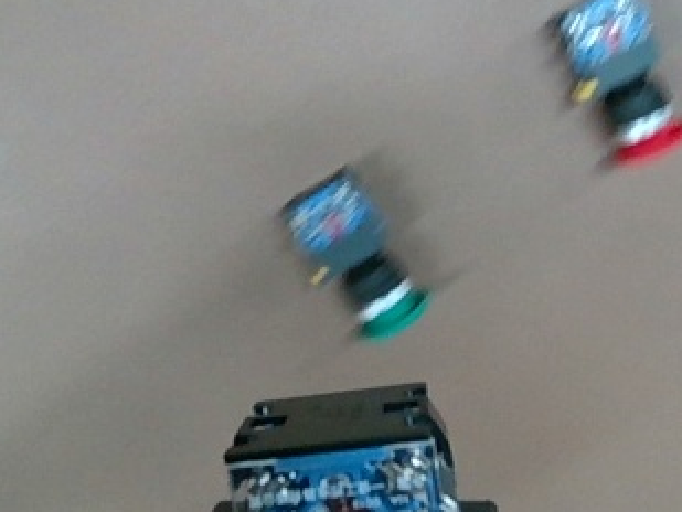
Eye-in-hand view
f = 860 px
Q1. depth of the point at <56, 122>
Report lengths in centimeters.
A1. Approximately 40.9 centimeters.

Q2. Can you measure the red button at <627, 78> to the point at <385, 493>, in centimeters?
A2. About 29.0 centimeters apart.

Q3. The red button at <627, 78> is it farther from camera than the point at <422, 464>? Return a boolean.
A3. True

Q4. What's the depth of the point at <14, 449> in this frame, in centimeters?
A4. The camera is 46.3 centimeters from the point at <14, 449>.

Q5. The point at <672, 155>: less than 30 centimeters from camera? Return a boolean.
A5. False

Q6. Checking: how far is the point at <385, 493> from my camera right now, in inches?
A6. About 5.4 inches.

